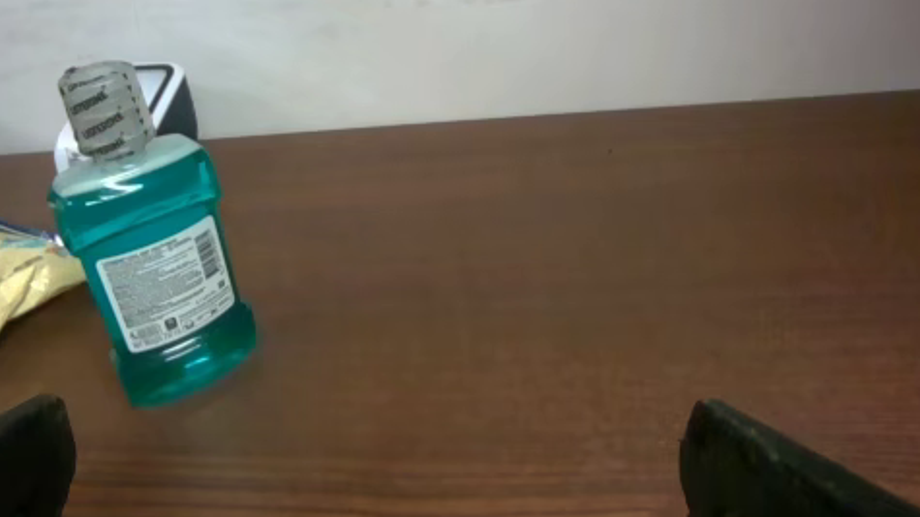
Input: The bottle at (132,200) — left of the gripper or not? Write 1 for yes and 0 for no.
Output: 1
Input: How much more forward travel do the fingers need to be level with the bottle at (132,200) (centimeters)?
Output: 18.1
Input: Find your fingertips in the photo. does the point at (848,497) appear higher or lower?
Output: lower
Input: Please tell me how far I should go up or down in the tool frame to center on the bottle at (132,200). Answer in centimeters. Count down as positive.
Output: 4.5
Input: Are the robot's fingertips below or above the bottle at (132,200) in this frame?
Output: below
